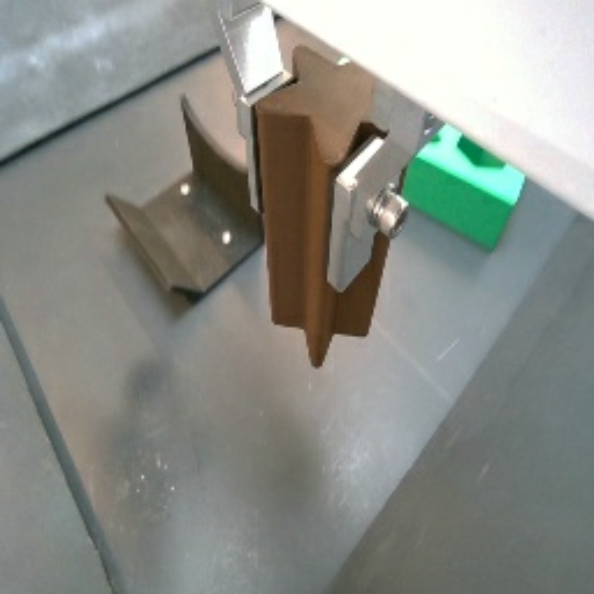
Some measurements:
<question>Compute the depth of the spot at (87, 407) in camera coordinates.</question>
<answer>0.295 metres</answer>
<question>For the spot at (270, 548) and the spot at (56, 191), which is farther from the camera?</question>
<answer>the spot at (56, 191)</answer>
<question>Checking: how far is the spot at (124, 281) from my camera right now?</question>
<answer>0.354 metres</answer>
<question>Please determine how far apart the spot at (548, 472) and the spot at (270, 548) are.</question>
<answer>0.174 metres</answer>
